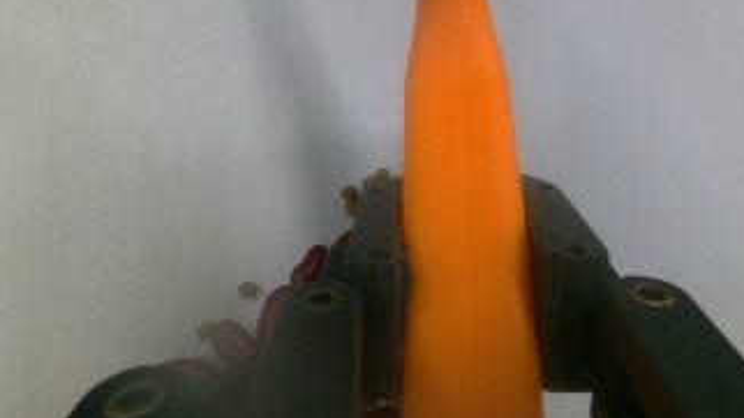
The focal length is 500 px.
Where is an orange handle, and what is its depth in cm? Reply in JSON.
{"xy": [472, 402], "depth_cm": 7.2}
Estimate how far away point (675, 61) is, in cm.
22.1
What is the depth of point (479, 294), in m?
0.08
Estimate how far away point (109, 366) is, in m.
0.13
